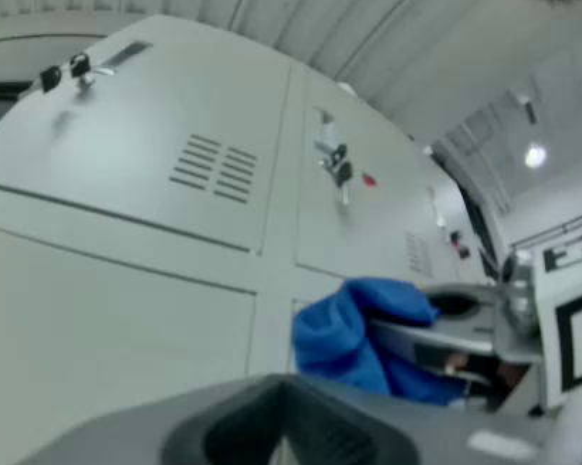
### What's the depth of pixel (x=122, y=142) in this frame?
14.8 centimetres

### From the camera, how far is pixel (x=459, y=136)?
334.7 centimetres

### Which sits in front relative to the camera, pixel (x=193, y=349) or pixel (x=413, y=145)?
pixel (x=193, y=349)

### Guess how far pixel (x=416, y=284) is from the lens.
25.9 centimetres

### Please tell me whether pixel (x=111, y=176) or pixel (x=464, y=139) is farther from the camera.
pixel (x=464, y=139)

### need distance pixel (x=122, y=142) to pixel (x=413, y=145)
62.0 centimetres

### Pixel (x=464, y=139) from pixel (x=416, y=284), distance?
475.4 centimetres

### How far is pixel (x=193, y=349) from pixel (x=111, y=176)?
14.1 centimetres

